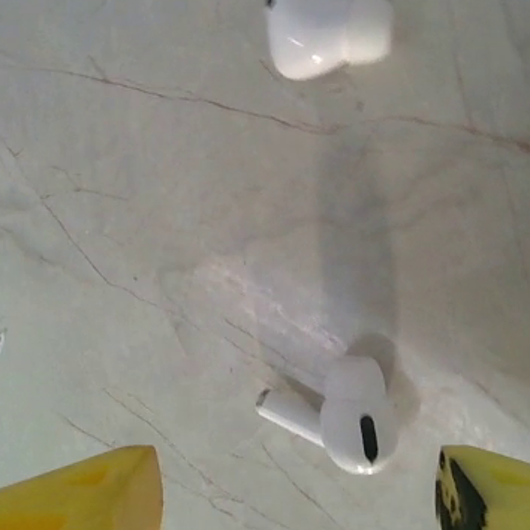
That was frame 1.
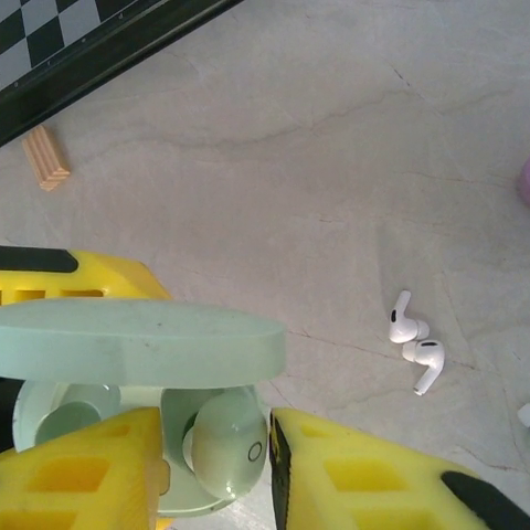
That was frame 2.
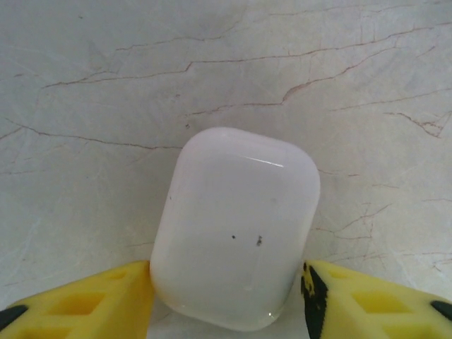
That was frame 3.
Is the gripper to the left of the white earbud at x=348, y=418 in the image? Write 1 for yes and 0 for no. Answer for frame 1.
1
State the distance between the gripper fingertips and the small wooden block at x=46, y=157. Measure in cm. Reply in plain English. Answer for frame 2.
Distance from the claw tips to the small wooden block at x=46, y=157 is estimated at 37.4 centimetres.
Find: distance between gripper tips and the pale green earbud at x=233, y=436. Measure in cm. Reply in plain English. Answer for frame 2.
The Euclidean distance from the gripper fingertips to the pale green earbud at x=233, y=436 is 0.8 centimetres.
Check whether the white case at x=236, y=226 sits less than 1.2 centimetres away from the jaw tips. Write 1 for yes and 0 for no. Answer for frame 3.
0
